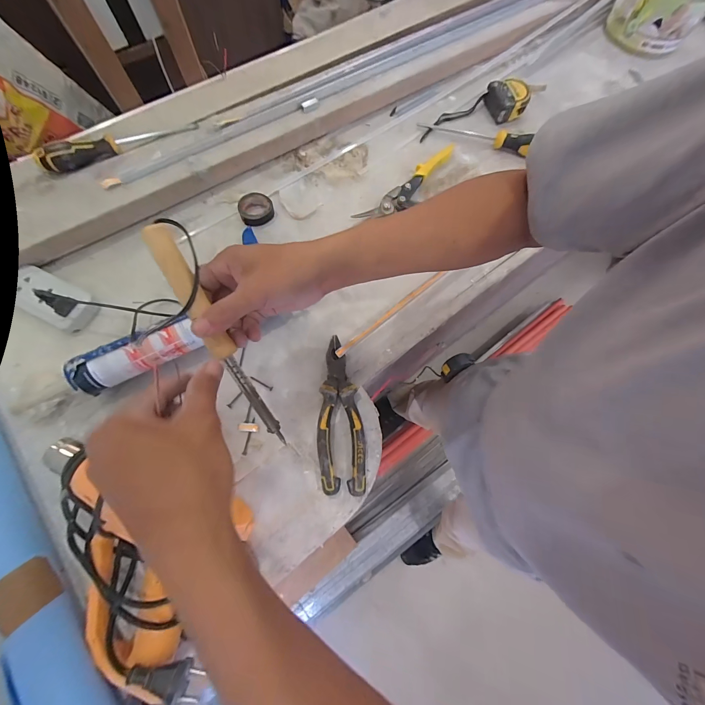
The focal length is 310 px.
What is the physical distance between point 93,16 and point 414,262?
1.369 meters

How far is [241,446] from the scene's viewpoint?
1.294 feet

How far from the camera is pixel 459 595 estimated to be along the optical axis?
47.80 inches

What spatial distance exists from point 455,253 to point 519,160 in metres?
0.390

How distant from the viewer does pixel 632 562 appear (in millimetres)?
188

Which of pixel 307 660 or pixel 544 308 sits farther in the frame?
pixel 544 308

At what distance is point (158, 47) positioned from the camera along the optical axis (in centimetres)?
106.9

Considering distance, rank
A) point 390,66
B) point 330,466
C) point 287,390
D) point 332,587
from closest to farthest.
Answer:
point 330,466 → point 287,390 → point 390,66 → point 332,587

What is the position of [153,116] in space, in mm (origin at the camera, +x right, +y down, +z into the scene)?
(-335, -398, 518)

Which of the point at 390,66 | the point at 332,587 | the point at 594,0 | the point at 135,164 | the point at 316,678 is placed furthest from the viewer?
the point at 332,587

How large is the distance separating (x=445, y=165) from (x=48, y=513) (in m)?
0.759

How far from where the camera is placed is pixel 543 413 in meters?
0.290

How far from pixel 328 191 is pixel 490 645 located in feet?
5.171

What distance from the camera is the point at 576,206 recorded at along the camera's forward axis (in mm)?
247

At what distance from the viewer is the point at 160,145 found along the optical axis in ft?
1.546

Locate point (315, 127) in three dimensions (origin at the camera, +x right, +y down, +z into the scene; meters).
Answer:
(-0.063, -0.382, 0.524)

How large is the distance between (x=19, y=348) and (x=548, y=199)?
2.104 feet

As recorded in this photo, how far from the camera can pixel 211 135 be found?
1.556 feet

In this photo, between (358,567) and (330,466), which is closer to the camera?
(330,466)

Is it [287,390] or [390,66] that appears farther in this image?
[390,66]

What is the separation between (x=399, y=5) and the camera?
0.613 meters

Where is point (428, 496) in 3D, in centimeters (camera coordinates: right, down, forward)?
(25.2, 47.9, 102.4)

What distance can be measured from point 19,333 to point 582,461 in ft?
2.147
